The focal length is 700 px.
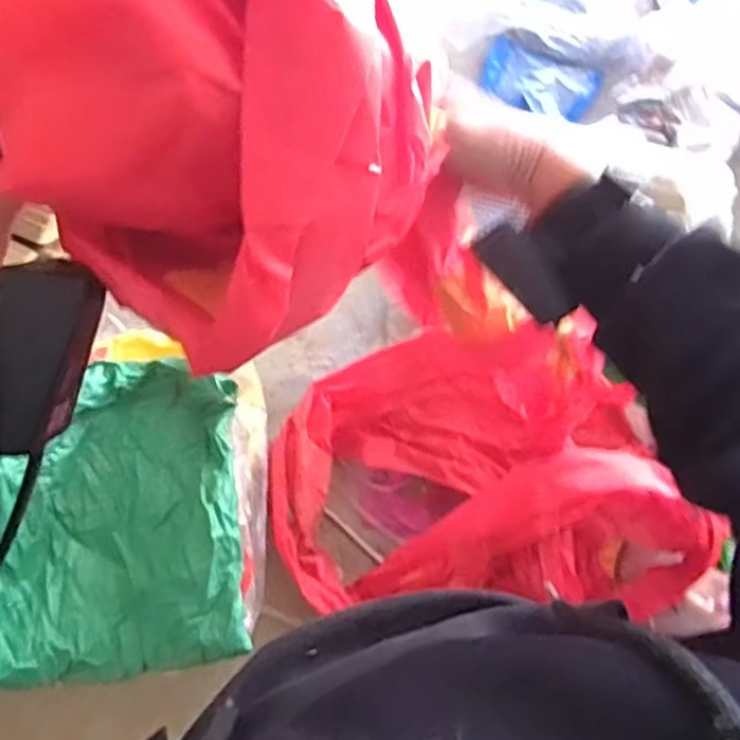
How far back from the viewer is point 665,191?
136.4cm

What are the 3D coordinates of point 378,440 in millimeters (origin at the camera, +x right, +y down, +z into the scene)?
(23, 111, 1347)

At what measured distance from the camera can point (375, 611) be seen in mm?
449

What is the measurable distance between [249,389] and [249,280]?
1094 millimetres

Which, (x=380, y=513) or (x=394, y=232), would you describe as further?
(x=380, y=513)

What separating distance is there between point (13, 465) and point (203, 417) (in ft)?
0.892

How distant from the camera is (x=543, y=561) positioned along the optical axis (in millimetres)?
1087

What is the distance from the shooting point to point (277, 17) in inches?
7.28

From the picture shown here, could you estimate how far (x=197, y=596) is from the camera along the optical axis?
109.0 centimetres

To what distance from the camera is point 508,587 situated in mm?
1131

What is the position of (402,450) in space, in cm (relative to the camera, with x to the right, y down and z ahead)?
(6.7, 12.6, 132.1)

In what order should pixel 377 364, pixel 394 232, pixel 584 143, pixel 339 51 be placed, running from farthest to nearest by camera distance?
pixel 584 143 → pixel 377 364 → pixel 394 232 → pixel 339 51

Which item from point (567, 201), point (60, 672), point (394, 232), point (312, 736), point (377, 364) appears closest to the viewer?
point (394, 232)

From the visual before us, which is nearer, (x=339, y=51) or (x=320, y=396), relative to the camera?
(x=339, y=51)

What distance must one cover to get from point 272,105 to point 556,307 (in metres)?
0.251

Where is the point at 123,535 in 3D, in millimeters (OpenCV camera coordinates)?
(-368, 230, 1171)

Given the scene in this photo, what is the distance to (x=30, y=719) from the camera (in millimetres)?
1374

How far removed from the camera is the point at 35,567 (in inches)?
45.42

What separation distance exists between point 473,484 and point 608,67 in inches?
50.19

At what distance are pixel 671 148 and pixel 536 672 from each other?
1349mm

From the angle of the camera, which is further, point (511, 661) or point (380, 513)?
point (380, 513)

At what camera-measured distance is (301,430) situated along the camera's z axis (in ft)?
4.275

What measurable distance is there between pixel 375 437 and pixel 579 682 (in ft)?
3.531
